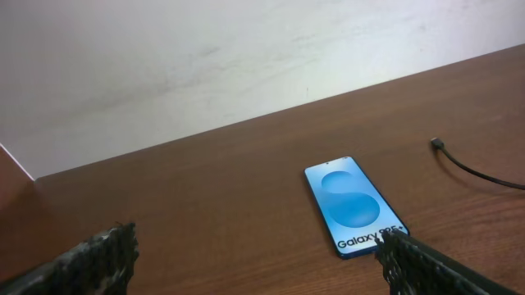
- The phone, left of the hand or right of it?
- Right.
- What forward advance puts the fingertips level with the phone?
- 0.170 meters.
